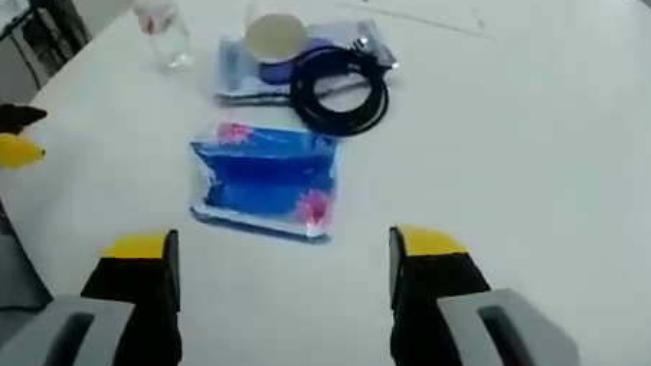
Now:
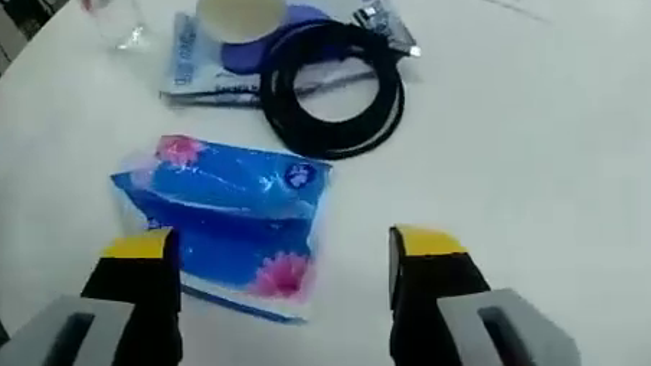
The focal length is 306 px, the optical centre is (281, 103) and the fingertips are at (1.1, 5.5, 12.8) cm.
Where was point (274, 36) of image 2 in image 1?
[298, 58]
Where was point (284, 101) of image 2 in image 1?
[307, 100]
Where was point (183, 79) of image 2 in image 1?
[233, 86]
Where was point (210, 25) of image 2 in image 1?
[254, 49]
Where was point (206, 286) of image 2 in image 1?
[255, 220]
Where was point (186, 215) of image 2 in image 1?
[247, 167]
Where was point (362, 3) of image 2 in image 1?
[358, 35]
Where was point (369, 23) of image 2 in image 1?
[364, 49]
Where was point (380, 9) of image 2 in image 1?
[371, 38]
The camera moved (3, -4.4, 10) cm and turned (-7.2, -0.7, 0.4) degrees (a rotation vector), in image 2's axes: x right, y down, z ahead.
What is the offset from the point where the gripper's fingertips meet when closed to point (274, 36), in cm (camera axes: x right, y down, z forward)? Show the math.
Match in image 1: (298, 58)
Lens distortion: small
With the camera's turn undone = (298, 58) rotated by (7.2, 0.7, -0.4) degrees = (302, 18)
Shift in x = 302 − 274 = 28 px
Pixels from centre = 302 − 281 = 21 px
Depth = (focal length × move right − pixels from centre × move ahead) ÷ shift = (306 × 3 − 21 × 10) ÷ 28 = (918 − 210) ÷ 28 = 708 ÷ 28 = 25.3 cm
Right of the camera = (x − centre x) × depth ÷ focal length = (274 − 281) × 25.3 ÷ 306 = -0.6 cm
Down from the camera = (y − centre y) × depth ÷ focal length = (36 − 103) × 25.3 ÷ 306 = -5.5 cm
From the fingertips = (right, down, depth) − fingertips = (-0.6, -5.5, 25.3) − (1.1, 5.5, 12.8) = (-1.7, -11.0, 12.5) cm
Is that point where the fingertips would close? no
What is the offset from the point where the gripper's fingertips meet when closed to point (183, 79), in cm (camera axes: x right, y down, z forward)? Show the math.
Match in image 1: (233, 86)
Lens distortion: small
With the camera's turn undone = (233, 86) rotated by (7.2, 0.7, -0.4) degrees = (236, 47)
Shift in x = 236 − 183 = 53 px
Pixels from centre = 236 − 281 = -45 px
Depth = (focal length × move right − pixels from centre × move ahead) ÷ shift = (306 × 3 − (-45) × 10) ÷ 53 = (918 − (-450)) ÷ 53 = 1368 ÷ 53 = 25.8 cm
Right of the camera ≈ -8.6 cm
Down from the camera ≈ -2.1 cm
From the fingertips = (right, down, depth) − fingertips = (-8.6, -2.1, 25.8) − (1.1, 5.5, 12.8) = (-9.7, -7.6, 13.0) cm
Is that point where the fingertips would close? no
